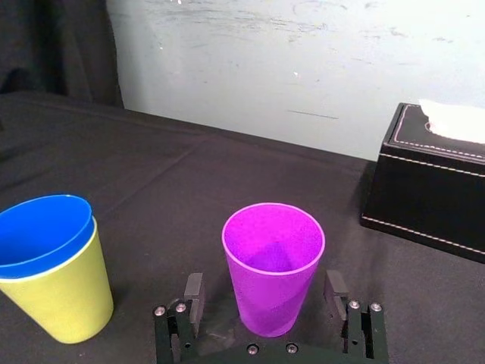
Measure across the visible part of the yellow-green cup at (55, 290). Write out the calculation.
Physical span ~ 10.3 cm
Edges: (36, 199), (66, 343)
Span in pixels = sqrt((66 - 36)**2 + (343 - 199)**2) = 147 px
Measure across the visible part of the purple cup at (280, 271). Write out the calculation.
Physical span ~ 8.8 cm
Edges: (265, 203), (293, 323)
Span in pixels = sqrt((293 - 265)**2 + (323 - 203)**2) = 123 px
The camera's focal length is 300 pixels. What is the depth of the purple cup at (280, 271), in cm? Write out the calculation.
Depth = focal length * physical span / span in pixels = 300 * 8.8 / 123 = 21.5 cm
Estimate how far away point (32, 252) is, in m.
0.20
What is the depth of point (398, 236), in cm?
29.9
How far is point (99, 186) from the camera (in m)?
0.38
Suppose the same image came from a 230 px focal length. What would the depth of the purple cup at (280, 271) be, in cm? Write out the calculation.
Depth = focal length * physical span / span in pixels = 230 * 8.8 / 123 = 16.5 cm
